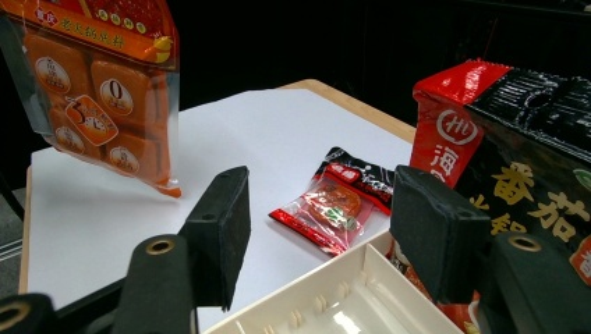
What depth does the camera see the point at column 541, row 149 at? ~13 centimetres
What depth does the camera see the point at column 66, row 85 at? ~32 centimetres
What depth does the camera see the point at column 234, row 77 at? ~134 centimetres
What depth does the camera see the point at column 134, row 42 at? ~27 centimetres
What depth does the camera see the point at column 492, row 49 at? ~175 centimetres
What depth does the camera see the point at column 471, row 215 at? ~7 centimetres
